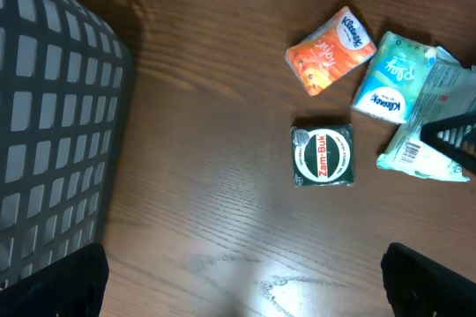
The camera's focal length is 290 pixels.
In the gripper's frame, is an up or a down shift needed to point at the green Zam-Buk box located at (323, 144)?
down
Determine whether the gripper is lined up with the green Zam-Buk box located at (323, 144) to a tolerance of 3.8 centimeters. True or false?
false
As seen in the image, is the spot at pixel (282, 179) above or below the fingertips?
above
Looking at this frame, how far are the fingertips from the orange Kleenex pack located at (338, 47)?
240 millimeters
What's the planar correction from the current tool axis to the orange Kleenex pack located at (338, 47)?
91 millimeters to the right; 48 millimeters up
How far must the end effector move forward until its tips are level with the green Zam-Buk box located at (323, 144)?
199 millimeters
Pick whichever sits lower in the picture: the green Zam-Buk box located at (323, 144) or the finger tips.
the finger tips
